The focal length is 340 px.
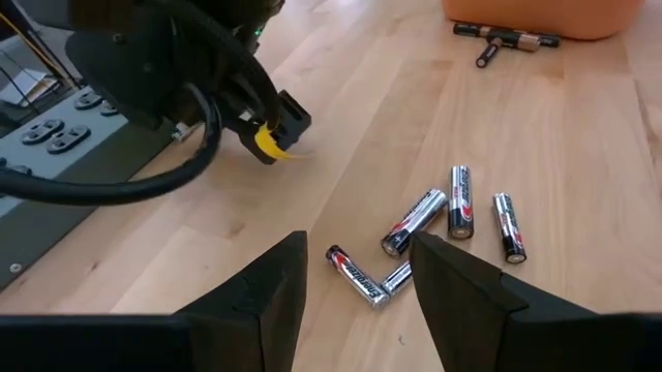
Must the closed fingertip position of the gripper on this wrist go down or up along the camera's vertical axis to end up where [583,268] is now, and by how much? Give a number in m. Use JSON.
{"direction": "down", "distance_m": 0.022}

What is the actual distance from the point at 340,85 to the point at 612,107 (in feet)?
0.744

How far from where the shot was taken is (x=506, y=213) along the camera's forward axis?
0.629 ft

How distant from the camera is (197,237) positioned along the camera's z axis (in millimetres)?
231

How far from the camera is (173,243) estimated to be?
0.756ft

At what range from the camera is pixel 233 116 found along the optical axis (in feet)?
0.770

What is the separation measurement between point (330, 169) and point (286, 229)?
0.201ft

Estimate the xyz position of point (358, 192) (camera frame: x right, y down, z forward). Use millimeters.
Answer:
(17, 2, 237)

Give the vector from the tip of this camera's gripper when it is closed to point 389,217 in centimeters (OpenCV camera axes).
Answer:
(2.6, -0.1, 10.8)

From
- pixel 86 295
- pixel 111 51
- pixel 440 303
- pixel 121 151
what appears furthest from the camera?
pixel 121 151

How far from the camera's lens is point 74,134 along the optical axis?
0.891 feet

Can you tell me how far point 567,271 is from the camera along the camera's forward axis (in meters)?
0.175

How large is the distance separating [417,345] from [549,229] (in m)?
0.105

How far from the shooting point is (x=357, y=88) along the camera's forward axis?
0.332 meters

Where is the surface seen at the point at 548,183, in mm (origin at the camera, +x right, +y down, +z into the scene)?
(139, -4, 216)

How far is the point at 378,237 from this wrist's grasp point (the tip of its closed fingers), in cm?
10.1

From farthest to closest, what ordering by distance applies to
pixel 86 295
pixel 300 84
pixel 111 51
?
1. pixel 300 84
2. pixel 86 295
3. pixel 111 51

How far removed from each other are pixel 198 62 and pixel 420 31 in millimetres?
299

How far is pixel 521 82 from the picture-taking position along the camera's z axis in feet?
0.960

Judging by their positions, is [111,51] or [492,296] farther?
[111,51]

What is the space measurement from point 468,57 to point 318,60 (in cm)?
16.2

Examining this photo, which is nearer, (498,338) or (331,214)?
(498,338)

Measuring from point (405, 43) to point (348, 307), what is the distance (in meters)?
0.311

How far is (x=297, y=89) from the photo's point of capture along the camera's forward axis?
34.9 centimetres

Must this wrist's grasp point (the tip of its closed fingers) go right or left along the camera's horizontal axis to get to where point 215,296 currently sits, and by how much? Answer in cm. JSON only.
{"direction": "left", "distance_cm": 3.3}

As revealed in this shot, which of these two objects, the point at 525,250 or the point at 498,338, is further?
the point at 525,250

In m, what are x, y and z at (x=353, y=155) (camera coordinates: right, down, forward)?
(0.015, -0.027, 0.265)
